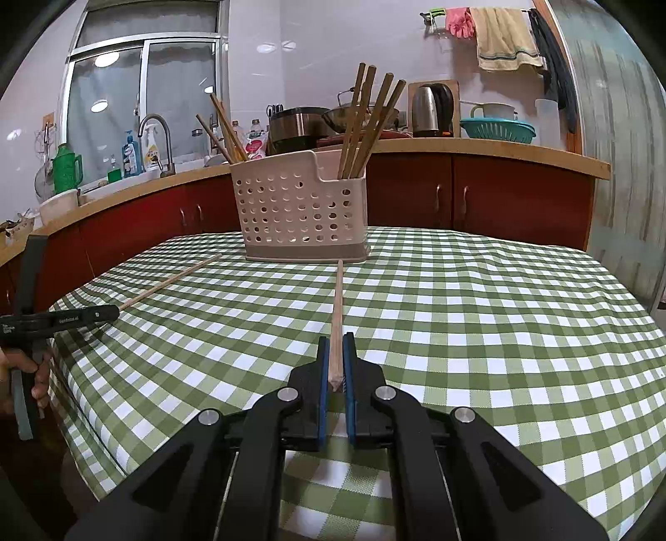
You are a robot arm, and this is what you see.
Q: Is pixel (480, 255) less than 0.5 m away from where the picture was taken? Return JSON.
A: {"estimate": true}
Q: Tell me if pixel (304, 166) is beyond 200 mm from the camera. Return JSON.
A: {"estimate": true}
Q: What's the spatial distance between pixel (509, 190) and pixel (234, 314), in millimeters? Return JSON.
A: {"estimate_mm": 599}
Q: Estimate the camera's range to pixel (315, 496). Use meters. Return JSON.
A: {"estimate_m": 0.084}
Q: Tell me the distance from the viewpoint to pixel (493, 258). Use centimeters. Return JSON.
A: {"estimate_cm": 29.6}
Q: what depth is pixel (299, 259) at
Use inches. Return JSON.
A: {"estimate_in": 13.3}
